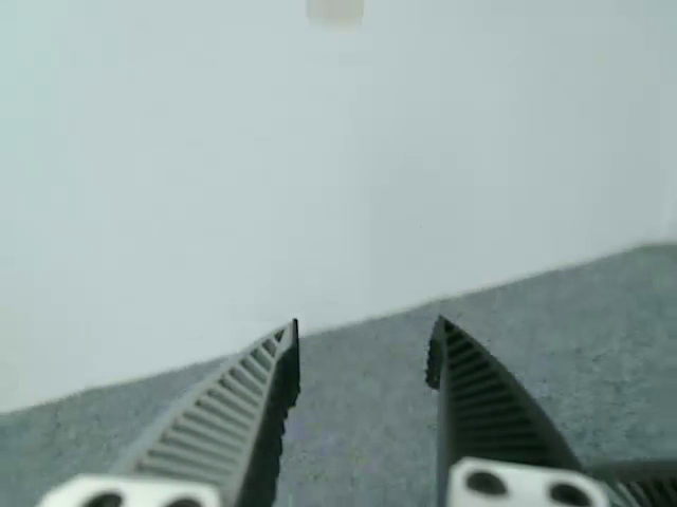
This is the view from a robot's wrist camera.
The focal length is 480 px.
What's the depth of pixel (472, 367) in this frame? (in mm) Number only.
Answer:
108
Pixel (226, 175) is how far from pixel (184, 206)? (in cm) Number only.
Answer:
5.1
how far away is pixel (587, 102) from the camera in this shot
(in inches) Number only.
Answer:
22.8
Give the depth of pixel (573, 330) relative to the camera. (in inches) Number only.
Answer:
21.4
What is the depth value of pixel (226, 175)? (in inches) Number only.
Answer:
18.5
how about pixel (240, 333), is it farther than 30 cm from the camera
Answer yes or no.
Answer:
yes
